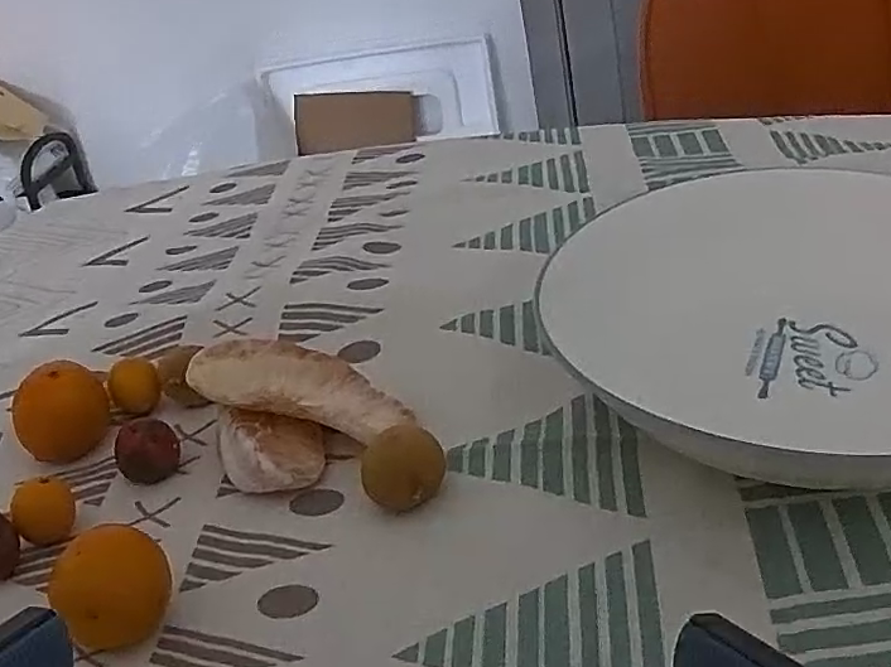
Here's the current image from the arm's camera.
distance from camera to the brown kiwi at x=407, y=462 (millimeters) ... 296
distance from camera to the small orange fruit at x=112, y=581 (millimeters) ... 264
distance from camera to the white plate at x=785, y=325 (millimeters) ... 339
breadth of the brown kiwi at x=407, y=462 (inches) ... 1.1
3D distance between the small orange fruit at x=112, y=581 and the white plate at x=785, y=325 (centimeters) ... 26.0
